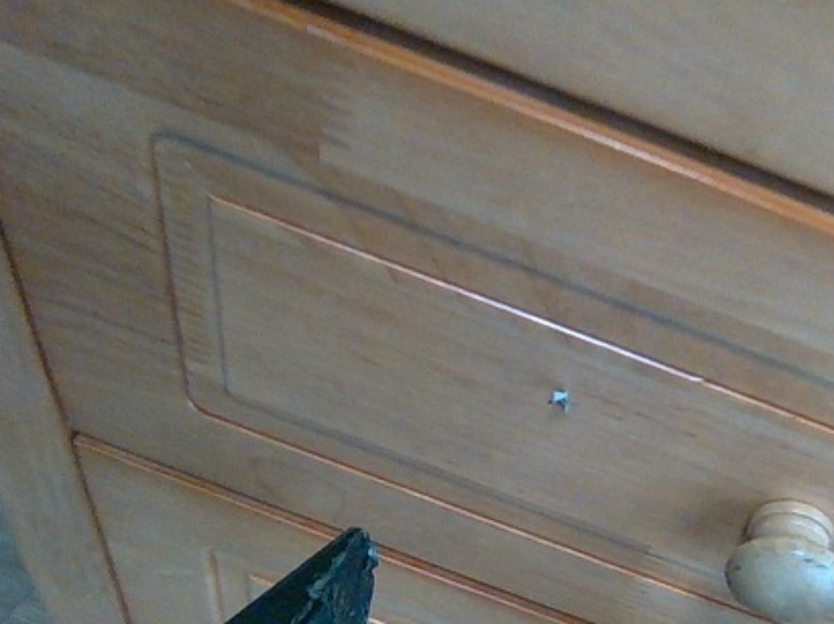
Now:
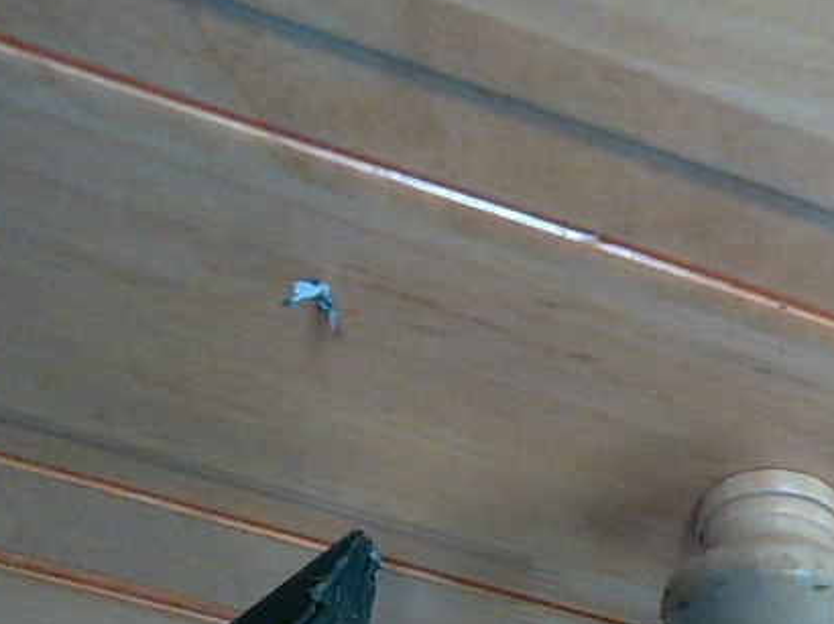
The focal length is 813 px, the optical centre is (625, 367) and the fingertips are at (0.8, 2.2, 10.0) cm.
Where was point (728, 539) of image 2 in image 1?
[763, 535]
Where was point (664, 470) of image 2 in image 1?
[731, 497]
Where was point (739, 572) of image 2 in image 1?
[767, 550]
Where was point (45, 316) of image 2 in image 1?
[411, 396]
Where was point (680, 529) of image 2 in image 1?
[738, 533]
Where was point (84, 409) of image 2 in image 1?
[411, 444]
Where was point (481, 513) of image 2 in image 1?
[623, 516]
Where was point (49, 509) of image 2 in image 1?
[364, 500]
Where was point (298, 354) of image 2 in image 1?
[541, 424]
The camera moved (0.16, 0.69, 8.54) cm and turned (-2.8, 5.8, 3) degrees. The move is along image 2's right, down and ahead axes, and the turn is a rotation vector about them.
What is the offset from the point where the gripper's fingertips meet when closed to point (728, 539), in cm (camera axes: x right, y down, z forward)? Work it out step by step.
Same point in image 1: (763, 535)
Lens distortion: small
Corrected for the turn = (763, 535) rotated by (2.8, -5.8, -3) degrees = (686, 487)
Disparity in y = 487 − 539 = -52 px
Pixels from centre = 487 − 367 = 120 px
Depth = (focal length × move down − pixels from centre × move ahead) / disparity = (813 × 0.69 − 120 × 8.54) / (-52) = (560.97 − 1024.8) / (-52) = -463.83 / (-52) = 8.9 cm
Right of the camera = (x − centre x) × depth / focal length = (728 − 625) × 8.9 / 813 = 1.1 cm
Down from the camera = (y − centre y) × depth / focal length = (539 − 367) × 8.9 / 813 = 1.9 cm
Offset = (right, down, depth) − fingertips = (1.1, 1.9, 8.9) − (0.8, 2.2, 10.0) = (0.3, -0.3, -1.1) cm
Is that point where the fingertips would close? yes
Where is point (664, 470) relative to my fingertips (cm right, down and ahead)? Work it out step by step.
Same point in image 1: (731, 497)
Lens distortion: small
Corrected for the turn = (731, 497) rotated by (2.8, -5.8, -3) degrees = (653, 452)
Disparity in y = 452 − 470 = -18 px
Pixels from centre = 452 − 367 = 85 px
Depth = (focal length × move down − pixels from centre × move ahead) / disparity = (813 × 0.69 − 85 × 8.54) / (-18) = (560.97 − 725.9) / (-18) = -164.93 / (-18) = 9.2 cm
Right of the camera = (x − centre x) × depth / focal length = (664 − 625) × 9.2 / 813 = 0.4 cm
Down from the camera = (y − centre y) × depth / focal length = (470 − 367) × 9.2 / 813 = 1.2 cm
Offset = (right, down, depth) − fingertips = (0.4, 1.2, 9.2) − (0.8, 2.2, 10.0) = (-0.4, -1.0, -0.8) cm
Is that point where the fingertips would close? maybe
